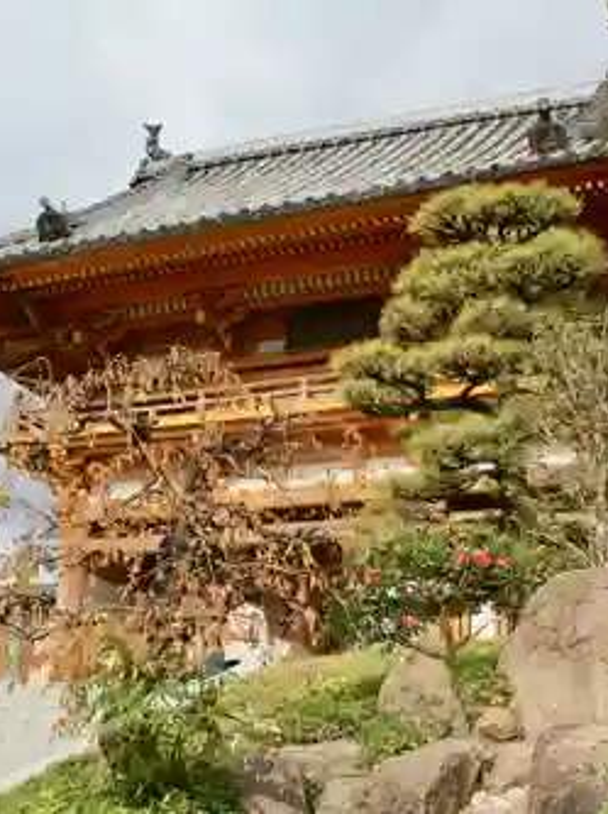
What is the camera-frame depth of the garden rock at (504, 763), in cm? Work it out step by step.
Opposite edges: (507, 742), (507, 788)
Real size across the view ~ 27.5 cm
Size in the image = 788 - 742 = 46 px
Focal length ~ 1120 px
Depth = focal length * real size / size in the image = 1120 * 27.5 / 46 = 669.6 cm
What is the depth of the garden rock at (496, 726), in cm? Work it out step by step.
Opposite edges: (474, 727), (519, 727)
Real size across the view ~ 28.7 cm
Size in the image = 519 - 474 = 45 px
Depth = focal length * real size / size in the image = 1120 * 28.7 / 45 = 714.3 cm
